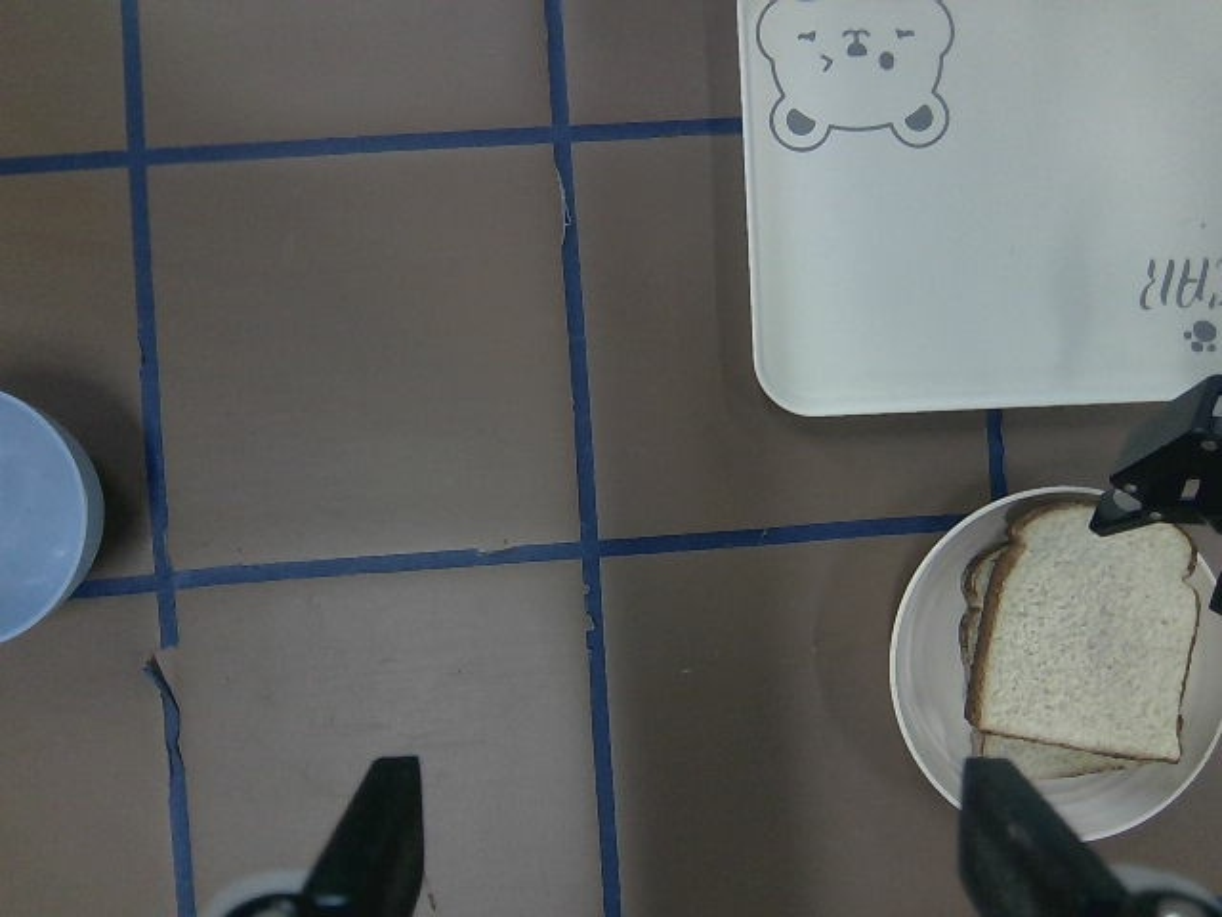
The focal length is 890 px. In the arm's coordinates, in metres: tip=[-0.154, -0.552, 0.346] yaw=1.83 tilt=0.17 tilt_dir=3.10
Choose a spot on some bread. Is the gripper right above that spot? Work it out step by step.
Bread: pixel (1089, 619)
Spot straight below the gripper: (614, 590)
Gap right in the image ~ 0.260 m
Gap up in the image ~ -0.019 m
Image right, in the arm's axes = (cos(yaw), sin(yaw)) = (cos(1.83), sin(1.83)) = (-0.256, 0.967)
Image up, in the arm's axes = (-sin(yaw), cos(yaw)) = (-0.967, -0.256)
Move = gap right * image right + gap up * image up = 0.260 * (-0.256, 0.967) + (-0.019) * (-0.967, -0.256) = (-0.048, 0.256) m
Goal = tip + move = (-0.154, -0.552) + (-0.048, 0.256) = (-0.202, -0.296) m
Distance to move = sqrt((-0.048)**2 + 0.256**2) = 0.260 m
Lined up (within 0.02 m)? 0.260 >= 0.02, so no
